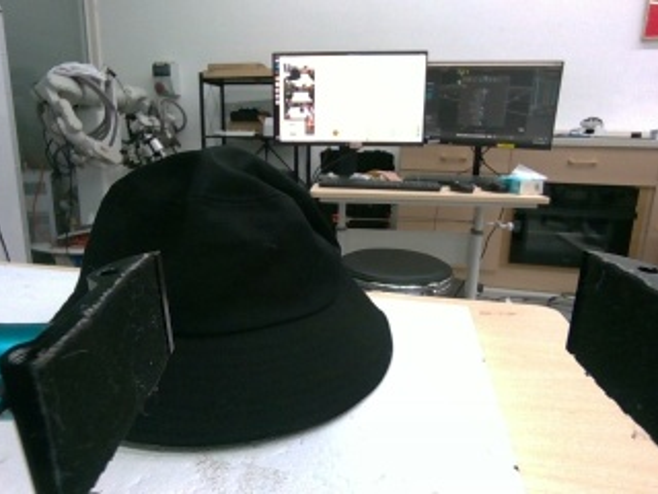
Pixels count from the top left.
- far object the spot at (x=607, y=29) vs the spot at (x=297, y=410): spot at (x=607, y=29)
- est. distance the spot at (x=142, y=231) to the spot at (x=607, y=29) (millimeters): 3326
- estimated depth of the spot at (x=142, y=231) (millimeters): 290
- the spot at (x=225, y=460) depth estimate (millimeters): 247
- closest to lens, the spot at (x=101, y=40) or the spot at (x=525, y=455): spot at (x=525, y=455)
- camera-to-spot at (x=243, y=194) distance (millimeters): 295
